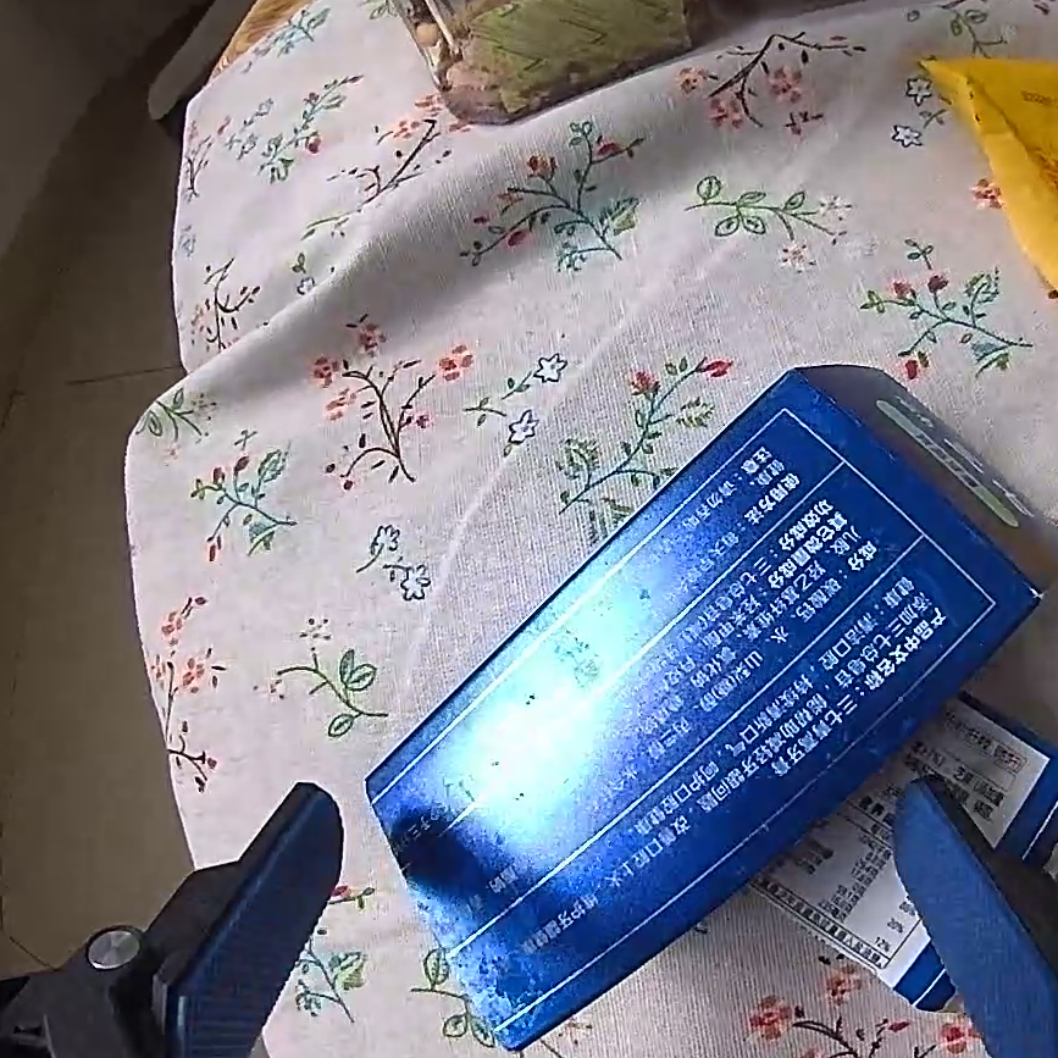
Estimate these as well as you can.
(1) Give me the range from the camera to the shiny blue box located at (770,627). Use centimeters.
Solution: 10.8cm
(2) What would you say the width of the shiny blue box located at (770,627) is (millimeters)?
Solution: 53mm
